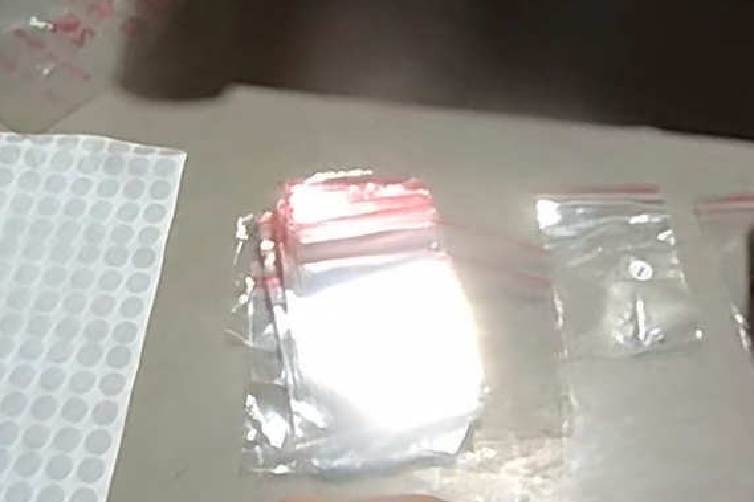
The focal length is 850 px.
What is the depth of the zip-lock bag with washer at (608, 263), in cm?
37.1
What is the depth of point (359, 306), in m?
0.329
